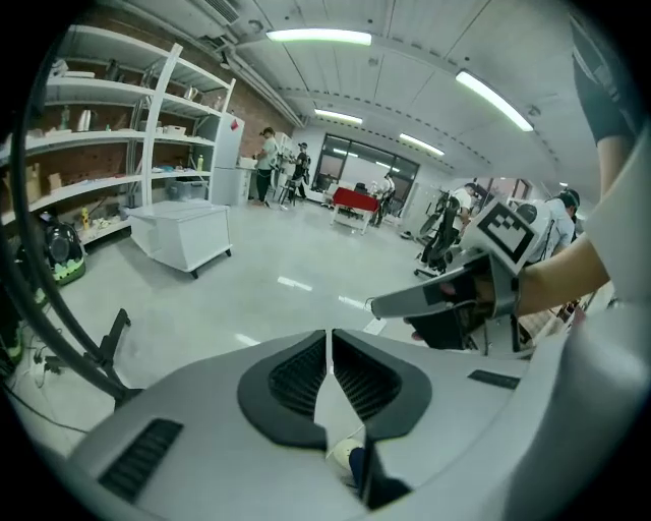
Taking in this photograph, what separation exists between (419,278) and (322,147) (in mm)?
4983

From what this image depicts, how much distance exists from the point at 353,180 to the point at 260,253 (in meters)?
4.616

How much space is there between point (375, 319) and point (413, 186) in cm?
519.0

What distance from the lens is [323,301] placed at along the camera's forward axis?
108.3cm

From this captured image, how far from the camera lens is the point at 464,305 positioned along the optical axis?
0.122m

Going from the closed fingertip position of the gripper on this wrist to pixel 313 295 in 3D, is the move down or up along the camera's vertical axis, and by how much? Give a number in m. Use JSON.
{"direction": "down", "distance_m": 0.230}

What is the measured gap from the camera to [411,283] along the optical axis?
5.674 ft

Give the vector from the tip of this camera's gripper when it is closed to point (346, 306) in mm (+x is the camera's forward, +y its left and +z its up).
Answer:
(985, -137, -310)

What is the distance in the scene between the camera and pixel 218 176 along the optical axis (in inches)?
75.26

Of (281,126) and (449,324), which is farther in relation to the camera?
(281,126)

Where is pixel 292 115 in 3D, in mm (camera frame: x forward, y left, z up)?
(3322, 948, 3946)

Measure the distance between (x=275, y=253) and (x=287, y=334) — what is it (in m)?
0.902

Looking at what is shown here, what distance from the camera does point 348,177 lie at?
4.876 metres

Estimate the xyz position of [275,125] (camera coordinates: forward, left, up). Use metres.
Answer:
(3.364, 1.419, 3.640)

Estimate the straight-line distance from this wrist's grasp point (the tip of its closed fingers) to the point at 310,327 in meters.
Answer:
0.837

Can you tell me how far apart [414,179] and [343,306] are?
5.399 m

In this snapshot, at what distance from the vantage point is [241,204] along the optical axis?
2.830m

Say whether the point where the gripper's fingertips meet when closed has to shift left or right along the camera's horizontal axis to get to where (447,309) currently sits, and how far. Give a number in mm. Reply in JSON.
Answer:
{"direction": "right", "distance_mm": 115}

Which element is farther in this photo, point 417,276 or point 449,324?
point 417,276

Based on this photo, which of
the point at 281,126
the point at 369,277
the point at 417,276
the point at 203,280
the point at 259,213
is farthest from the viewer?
the point at 281,126

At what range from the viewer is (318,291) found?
116.9cm

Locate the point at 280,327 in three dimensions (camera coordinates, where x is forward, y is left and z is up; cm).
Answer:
(79.7, 25.8, -39.0)

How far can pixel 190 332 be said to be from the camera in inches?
22.65

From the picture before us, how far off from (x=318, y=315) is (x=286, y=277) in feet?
1.435

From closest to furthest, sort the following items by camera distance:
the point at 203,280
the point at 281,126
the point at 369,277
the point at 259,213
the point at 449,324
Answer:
the point at 449,324 → the point at 203,280 → the point at 369,277 → the point at 259,213 → the point at 281,126

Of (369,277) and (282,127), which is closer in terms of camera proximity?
(369,277)

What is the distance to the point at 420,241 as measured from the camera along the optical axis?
4.503m
